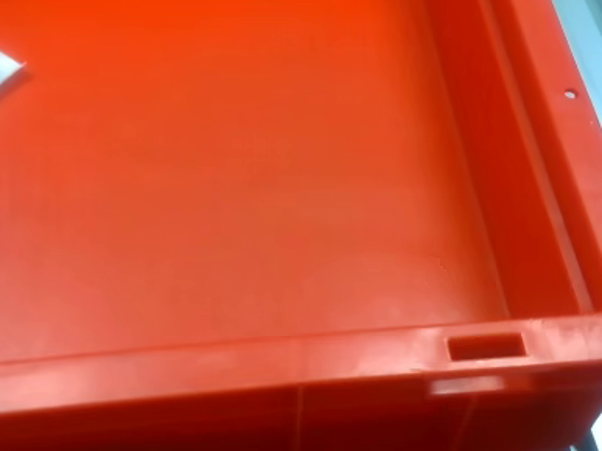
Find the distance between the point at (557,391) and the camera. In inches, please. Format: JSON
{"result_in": 11.3}

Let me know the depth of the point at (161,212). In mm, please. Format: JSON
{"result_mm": 386}

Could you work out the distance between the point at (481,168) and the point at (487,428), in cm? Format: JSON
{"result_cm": 12.2}

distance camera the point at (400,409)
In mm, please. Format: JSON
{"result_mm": 284}

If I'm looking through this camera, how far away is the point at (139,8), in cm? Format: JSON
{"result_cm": 45.1}

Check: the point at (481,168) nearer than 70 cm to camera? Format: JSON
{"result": true}

